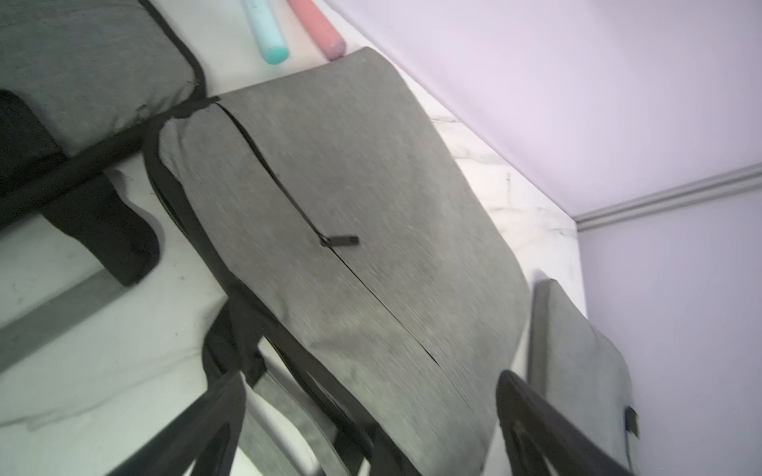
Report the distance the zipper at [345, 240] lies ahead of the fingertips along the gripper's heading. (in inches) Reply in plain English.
In the pointing direction, the distance still to close between the jaws and the zipper at [345, 240] is 5.3 inches.
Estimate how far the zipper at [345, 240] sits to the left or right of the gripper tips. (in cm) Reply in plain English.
The side offset from the fingertips to the zipper at [345, 240] works out to 2.6 centimeters to the left.
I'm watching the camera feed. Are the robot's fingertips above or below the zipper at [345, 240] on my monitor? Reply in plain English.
In the image, the robot's fingertips are below the zipper at [345, 240].
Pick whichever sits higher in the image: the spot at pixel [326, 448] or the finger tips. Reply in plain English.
The finger tips are higher in the image.
